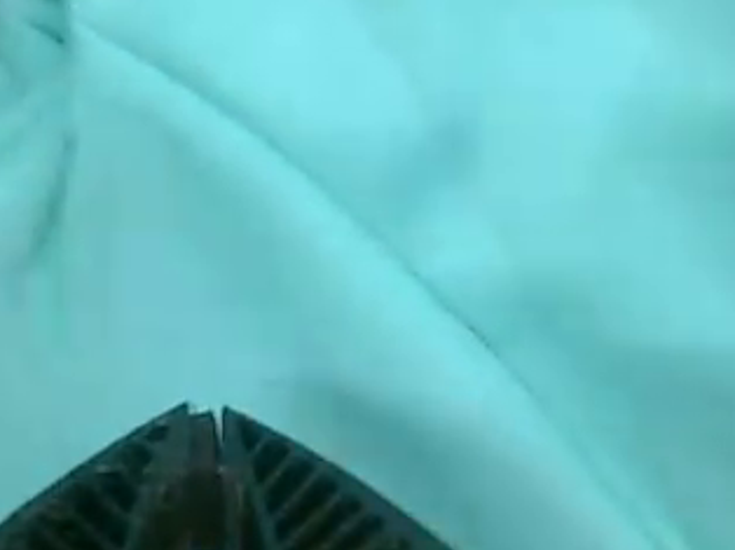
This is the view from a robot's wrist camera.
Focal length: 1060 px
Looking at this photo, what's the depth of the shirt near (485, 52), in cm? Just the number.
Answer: 13.6
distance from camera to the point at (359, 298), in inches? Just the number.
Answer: 5.5
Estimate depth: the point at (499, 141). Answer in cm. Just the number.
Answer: 13.9
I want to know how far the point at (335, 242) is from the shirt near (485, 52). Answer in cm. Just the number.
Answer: 3.0
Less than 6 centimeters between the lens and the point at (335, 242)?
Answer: No
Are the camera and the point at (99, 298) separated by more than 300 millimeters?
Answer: No
